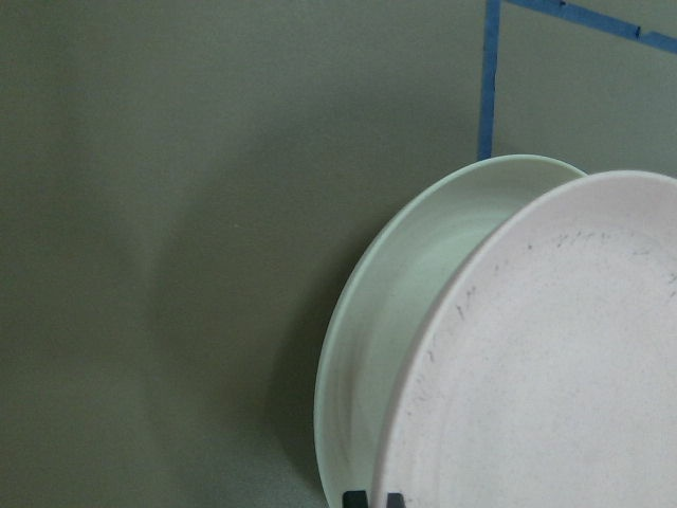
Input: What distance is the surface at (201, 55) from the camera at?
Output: 194 millimetres
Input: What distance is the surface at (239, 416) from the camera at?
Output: 215 millimetres
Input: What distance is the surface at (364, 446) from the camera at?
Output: 226 millimetres
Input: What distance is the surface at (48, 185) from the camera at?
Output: 174 millimetres
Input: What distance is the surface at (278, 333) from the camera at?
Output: 219 millimetres
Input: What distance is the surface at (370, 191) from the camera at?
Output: 234 millimetres
